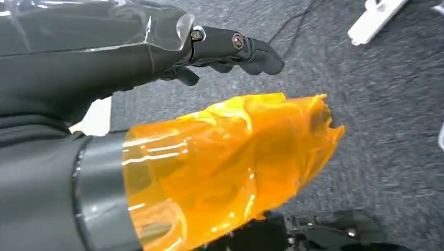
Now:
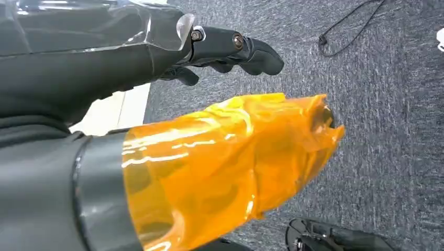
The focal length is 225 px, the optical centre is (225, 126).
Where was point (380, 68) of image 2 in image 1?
[316, 67]
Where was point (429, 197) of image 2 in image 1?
[383, 163]
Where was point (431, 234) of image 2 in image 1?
[395, 194]
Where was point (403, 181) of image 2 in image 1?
[361, 155]
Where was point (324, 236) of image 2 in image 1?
[310, 224]
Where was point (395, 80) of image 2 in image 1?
[330, 74]
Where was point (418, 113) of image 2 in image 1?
[355, 96]
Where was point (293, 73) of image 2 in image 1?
[246, 87]
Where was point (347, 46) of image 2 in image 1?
[286, 54]
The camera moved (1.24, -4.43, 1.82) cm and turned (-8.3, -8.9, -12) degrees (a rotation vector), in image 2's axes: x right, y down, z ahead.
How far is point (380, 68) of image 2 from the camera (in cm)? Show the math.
Match in image 1: (316, 67)
Lens distortion: small
Corrected for the turn = (316, 67) rotated by (8.3, 8.9, 12) degrees = (381, 51)
Parallax in y = 51 - 68 = -17 px
Pixels from centre = 51 - 126 = -75 px
Depth = (focal length * move down - pixels from centre * move ahead) / parallax = (225 * (-4.43) - (-75) * 1.82) / (-17) = (-996.75 - (-136.5)) / (-17) = -860.25 / (-17) = 50.6 cm
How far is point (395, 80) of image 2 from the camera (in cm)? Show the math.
Match in image 1: (330, 74)
Lens distortion: small
Corrected for the turn = (330, 74) rotated by (8.3, 8.9, 12) degrees = (395, 62)
Parallax in y = 62 - 80 = -18 px
Pixels from centre = 62 - 126 = -64 px
Depth = (focal length * move down - pixels from centre * move ahead) / parallax = (225 * (-4.43) - (-64) * 1.82) / (-18) = (-996.75 - (-116.48)) / (-18) = -880.27 / (-18) = 48.9 cm
